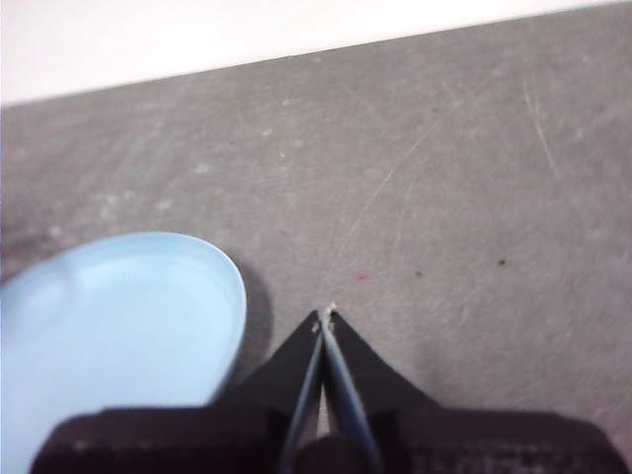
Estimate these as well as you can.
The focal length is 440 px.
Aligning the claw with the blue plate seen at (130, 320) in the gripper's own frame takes 12.9 centimetres to the left and 8.9 centimetres down.
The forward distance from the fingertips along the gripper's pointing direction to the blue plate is 14.4 centimetres.
